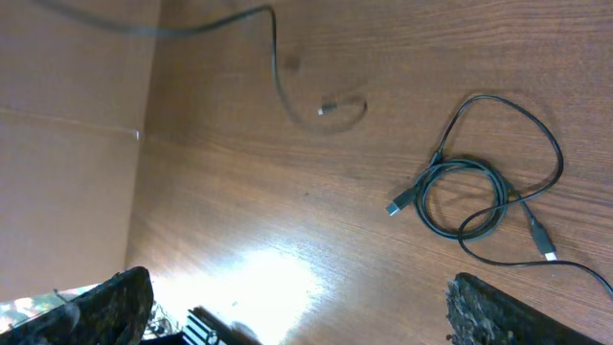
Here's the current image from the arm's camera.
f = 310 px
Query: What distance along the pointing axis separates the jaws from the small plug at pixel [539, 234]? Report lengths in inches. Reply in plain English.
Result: In the pointing direction, the distance still to close between the jaws and the small plug at pixel [539, 234] is 6.6 in.
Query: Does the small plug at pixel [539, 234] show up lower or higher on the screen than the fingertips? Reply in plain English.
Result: In the picture, the small plug at pixel [539, 234] appears higher than the fingertips.
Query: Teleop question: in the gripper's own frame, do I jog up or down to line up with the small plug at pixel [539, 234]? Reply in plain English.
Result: In the end effector's frame, the vertical direction toward the small plug at pixel [539, 234] is down.
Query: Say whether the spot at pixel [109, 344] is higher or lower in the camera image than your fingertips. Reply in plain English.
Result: The spot at pixel [109, 344] is lower in the camera image.
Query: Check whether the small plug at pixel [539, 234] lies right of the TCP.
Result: yes
